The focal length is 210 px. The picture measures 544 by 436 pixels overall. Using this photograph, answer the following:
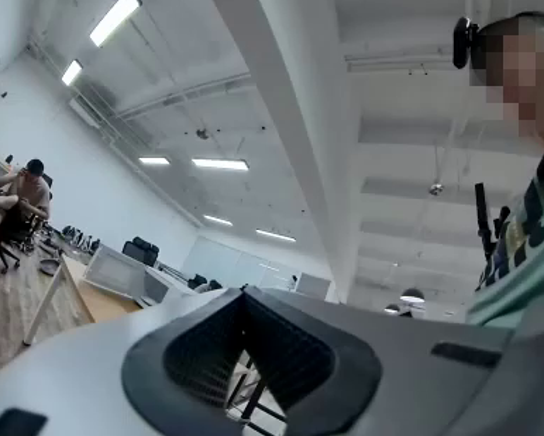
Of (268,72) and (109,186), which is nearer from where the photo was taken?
(268,72)

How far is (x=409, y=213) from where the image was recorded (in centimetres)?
409.0

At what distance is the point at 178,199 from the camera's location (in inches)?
259.90

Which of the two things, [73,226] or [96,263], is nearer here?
[96,263]

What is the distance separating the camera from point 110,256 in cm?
109.4

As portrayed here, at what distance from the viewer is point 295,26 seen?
2.883 ft

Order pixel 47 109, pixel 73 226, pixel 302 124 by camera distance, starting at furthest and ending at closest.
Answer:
pixel 73 226
pixel 47 109
pixel 302 124

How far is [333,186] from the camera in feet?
6.732

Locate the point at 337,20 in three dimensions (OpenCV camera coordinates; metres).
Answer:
(0.701, -1.804, 1.476)

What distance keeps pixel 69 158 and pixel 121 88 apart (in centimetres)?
242.6

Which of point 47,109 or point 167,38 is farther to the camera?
point 47,109

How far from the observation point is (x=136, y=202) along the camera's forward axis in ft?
18.648

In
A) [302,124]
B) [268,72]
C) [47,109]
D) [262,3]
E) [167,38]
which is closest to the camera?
[262,3]

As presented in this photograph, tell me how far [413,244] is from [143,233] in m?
7.451

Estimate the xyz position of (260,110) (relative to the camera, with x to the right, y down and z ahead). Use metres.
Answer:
(-0.156, -1.685, 3.078)

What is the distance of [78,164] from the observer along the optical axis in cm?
398.8

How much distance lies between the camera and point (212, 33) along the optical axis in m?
1.884

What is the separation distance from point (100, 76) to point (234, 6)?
4.587 metres

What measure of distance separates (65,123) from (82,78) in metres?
1.263

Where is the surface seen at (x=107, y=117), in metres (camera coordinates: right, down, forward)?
(-4.056, -2.388, 3.925)

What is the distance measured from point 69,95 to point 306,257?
800.6 centimetres

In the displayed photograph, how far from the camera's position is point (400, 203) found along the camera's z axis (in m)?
3.907

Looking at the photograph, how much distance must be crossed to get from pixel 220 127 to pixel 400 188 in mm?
3551
